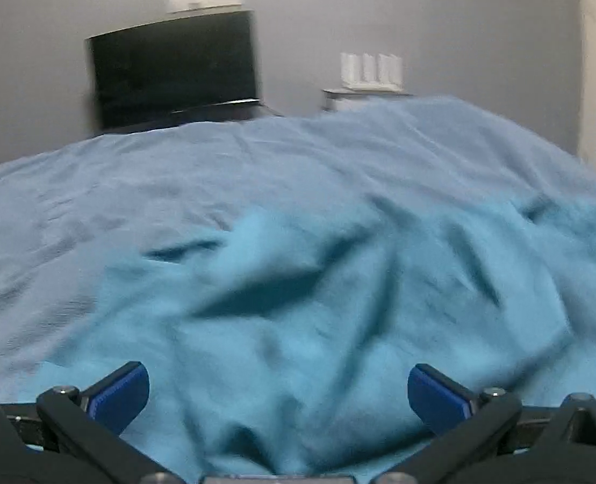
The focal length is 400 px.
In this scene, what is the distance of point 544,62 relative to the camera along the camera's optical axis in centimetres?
213.0

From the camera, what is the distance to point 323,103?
2.07 meters

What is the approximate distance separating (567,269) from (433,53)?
211.7 centimetres

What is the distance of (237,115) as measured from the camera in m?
1.92

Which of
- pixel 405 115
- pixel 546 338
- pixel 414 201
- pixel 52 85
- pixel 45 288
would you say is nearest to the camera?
pixel 546 338

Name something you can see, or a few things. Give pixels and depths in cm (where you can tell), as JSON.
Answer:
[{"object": "crumpled teal garment", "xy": [320, 300], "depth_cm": 30.9}, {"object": "pale blue bedspread", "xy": [15, 246], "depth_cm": 44.3}, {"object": "dark screen", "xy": [173, 69], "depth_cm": 177.5}, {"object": "small white stand", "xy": [366, 93]}]

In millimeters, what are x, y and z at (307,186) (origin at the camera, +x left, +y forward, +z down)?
(-16, 647, -91)

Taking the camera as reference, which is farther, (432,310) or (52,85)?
(52,85)

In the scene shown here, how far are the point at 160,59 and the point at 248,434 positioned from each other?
6.413 ft

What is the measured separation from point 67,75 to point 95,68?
8.92 inches

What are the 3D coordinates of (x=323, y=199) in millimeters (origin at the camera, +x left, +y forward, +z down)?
(-38, 597, -64)

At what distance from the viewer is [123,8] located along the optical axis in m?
1.69

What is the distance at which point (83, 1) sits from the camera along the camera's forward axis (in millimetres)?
1620

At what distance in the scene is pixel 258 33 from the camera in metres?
1.88

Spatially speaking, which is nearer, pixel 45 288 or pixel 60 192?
pixel 45 288

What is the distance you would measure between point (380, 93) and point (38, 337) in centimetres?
209.7

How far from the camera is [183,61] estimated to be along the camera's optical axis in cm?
176.9

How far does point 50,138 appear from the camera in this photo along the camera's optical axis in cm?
185.5
